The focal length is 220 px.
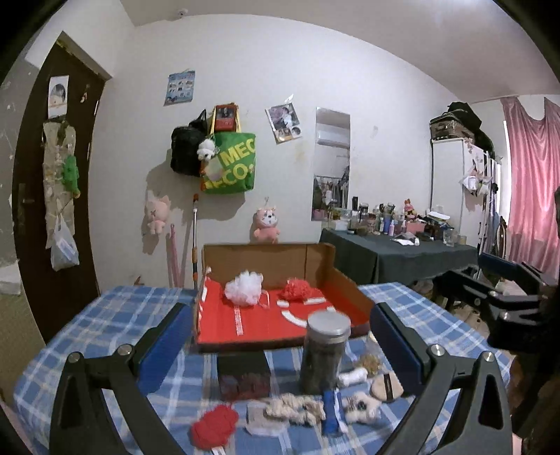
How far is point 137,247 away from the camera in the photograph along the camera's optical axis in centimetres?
132.7

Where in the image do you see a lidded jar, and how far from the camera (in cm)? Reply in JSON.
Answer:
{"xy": [326, 354], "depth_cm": 23.8}

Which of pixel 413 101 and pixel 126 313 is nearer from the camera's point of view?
pixel 126 313

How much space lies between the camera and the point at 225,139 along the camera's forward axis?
1128 millimetres

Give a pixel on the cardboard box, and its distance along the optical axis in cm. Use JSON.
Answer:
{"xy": [277, 308], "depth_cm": 51.2}

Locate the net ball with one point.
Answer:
(296, 289)

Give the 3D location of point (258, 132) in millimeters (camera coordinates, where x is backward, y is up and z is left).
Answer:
(-1339, 762, 152)

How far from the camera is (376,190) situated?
1628 millimetres

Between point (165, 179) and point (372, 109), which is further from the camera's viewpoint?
point (372, 109)

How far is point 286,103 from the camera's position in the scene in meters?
1.324

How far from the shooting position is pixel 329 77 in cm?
132.6

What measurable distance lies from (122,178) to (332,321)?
5.333ft

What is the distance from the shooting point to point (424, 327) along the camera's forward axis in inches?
16.04

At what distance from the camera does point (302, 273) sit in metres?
0.618

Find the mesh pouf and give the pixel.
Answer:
[244, 288]

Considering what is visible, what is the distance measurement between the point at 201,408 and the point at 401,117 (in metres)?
2.300

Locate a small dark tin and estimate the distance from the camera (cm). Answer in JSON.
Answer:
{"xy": [244, 375], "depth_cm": 23.0}

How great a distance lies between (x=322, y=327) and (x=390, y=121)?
6.493 feet

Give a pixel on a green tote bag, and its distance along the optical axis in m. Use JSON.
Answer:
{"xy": [231, 165], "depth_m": 1.162}

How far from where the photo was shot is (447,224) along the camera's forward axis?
1.423m

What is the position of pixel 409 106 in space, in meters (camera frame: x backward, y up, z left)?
(-1.523, 1.347, -1.274)

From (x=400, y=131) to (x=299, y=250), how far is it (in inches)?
69.63

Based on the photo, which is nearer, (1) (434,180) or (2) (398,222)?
(2) (398,222)
